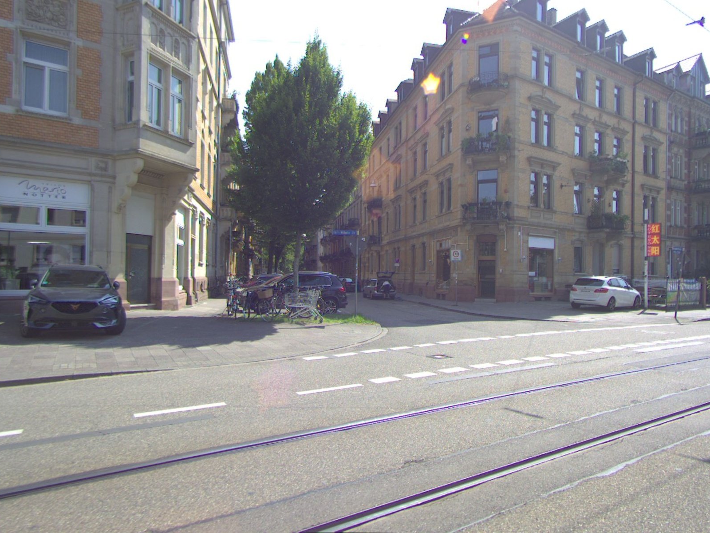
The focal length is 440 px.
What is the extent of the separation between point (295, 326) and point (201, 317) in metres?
2.92

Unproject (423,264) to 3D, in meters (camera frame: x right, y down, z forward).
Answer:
(4.99, -0.12, 32.13)

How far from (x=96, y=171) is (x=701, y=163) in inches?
1838

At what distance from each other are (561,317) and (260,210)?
462 inches

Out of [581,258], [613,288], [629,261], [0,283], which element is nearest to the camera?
[0,283]

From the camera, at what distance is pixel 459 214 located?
2598 cm

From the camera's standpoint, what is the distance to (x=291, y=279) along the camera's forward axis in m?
14.7

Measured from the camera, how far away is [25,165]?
12887 millimetres

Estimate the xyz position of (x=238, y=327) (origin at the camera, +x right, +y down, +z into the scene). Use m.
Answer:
(-2.94, 1.47, 10.87)

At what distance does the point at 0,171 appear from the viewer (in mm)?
12714

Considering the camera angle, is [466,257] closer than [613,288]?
No

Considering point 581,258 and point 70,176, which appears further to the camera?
point 581,258

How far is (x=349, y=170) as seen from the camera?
13837mm

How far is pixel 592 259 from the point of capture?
30.8 meters

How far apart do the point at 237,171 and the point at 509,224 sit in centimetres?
1657

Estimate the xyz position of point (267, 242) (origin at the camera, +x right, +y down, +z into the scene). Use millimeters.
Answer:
(-7407, -1932, 36875)

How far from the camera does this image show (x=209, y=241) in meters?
27.8

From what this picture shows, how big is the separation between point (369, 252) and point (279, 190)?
121 ft

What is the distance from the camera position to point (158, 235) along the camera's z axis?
636 inches

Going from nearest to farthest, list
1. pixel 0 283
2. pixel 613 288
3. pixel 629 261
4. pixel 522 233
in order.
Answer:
pixel 0 283, pixel 613 288, pixel 522 233, pixel 629 261

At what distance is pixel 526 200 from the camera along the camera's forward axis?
25.6 m

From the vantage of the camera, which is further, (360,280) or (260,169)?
(360,280)

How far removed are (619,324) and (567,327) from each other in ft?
8.08
